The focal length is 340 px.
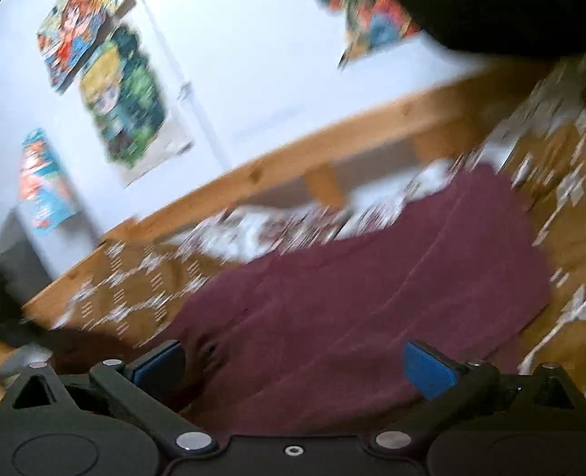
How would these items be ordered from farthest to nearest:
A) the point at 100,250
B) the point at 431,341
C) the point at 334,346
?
the point at 100,250
the point at 334,346
the point at 431,341

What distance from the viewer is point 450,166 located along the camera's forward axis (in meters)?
0.437

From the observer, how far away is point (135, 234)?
758mm

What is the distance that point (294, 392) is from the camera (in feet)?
0.978

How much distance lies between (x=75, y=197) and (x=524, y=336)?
1090 millimetres

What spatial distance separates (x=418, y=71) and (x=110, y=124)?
70.0 centimetres

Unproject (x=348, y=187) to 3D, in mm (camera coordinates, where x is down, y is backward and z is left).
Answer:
(-86, -571, -94)

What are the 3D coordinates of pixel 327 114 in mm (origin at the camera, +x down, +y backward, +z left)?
(-218, -569, -60)

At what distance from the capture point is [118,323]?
18.89 inches

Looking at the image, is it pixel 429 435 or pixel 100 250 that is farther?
pixel 100 250

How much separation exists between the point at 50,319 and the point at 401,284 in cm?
70.3

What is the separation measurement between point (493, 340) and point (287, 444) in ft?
0.719

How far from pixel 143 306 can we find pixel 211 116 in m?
0.387

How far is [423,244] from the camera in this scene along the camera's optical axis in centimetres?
31.4

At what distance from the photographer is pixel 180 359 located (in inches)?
4.58

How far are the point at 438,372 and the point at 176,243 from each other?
1.808 feet

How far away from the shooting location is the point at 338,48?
1.670ft

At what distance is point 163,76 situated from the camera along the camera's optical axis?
2.055ft

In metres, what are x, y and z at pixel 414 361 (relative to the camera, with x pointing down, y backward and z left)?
(0.045, -0.114, -0.045)

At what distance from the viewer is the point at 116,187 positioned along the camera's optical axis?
31.77 inches

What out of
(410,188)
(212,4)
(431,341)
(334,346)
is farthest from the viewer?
(212,4)

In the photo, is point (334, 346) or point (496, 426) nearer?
point (496, 426)

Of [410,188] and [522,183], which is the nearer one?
[522,183]
